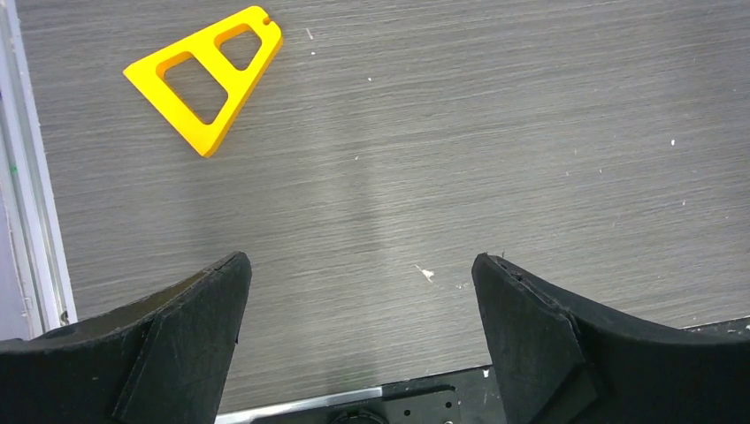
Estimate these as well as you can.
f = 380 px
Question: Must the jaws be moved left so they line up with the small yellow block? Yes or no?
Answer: Yes

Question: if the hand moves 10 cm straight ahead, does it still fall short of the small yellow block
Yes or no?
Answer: Yes

